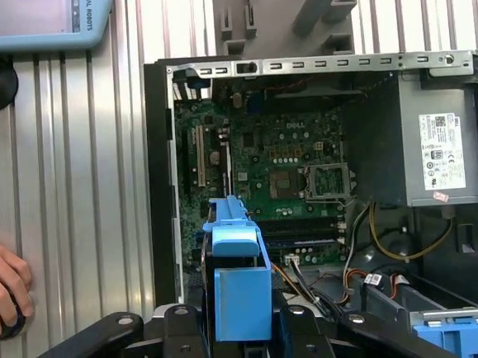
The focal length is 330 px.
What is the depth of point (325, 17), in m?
0.480
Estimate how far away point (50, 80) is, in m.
0.496
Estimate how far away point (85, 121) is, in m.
0.491
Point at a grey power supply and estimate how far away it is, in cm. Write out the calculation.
Location: (437, 139)
Edge pixels: (407, 71), (414, 205)
Apparent size = √((414 - 407)² + (205 - 71)²) = 134 px
Actual size ≈ 13.8 cm
Distance = focal length · actual size / apparent size = 330 · 13.8 / 134 = 34.0 cm
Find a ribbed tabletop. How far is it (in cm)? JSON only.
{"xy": [73, 209], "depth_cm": 48.7}
